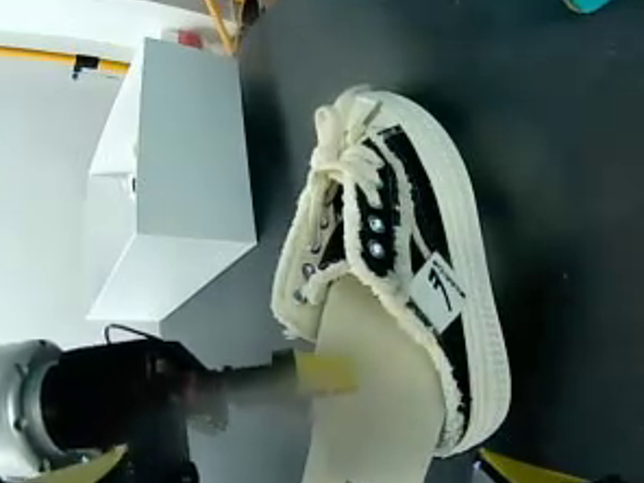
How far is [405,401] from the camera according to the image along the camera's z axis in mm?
241

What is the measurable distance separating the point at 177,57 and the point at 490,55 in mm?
417

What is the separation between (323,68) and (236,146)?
163 millimetres

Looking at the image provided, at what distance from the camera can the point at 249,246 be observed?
0.521 m

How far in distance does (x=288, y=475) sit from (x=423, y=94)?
1.253ft

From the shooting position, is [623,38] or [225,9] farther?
[225,9]

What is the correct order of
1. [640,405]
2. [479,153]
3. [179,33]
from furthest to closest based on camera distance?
[179,33] > [479,153] > [640,405]

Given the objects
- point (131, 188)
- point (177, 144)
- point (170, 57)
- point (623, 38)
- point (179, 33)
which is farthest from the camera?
point (179, 33)

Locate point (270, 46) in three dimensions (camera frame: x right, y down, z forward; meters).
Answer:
(-0.062, -0.247, 0.540)

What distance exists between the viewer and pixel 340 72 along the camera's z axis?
41.8 centimetres

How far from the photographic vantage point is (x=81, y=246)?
5.160ft

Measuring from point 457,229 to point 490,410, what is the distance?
0.108 m

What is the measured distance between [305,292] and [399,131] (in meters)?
0.121

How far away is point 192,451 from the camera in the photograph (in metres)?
0.636

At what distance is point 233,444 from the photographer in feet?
1.729

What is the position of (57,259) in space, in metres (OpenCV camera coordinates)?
(-0.977, 0.043, 1.502)

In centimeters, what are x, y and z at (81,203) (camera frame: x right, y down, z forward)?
(-93.5, -17.3, 162.3)

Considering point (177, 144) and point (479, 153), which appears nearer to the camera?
point (479, 153)

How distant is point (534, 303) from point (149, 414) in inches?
8.91

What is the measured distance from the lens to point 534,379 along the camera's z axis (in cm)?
23.9

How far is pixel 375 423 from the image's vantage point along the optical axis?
0.241 meters

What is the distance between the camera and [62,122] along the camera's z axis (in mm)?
1662

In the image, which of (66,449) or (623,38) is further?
(66,449)
